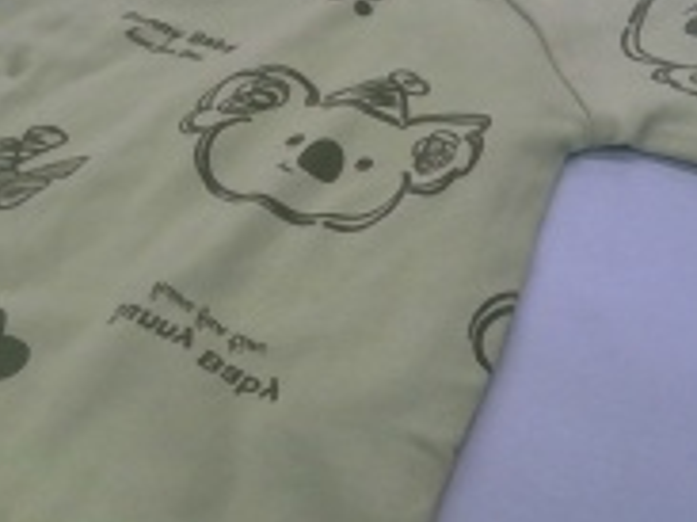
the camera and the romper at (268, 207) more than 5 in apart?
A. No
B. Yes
B. Yes
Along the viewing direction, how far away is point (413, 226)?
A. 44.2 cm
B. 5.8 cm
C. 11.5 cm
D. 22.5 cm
D. 22.5 cm
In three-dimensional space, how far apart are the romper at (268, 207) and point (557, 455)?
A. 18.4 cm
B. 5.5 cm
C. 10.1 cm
C. 10.1 cm
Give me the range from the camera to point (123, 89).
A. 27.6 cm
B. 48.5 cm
A. 27.6 cm
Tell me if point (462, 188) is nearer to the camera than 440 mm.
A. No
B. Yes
B. Yes
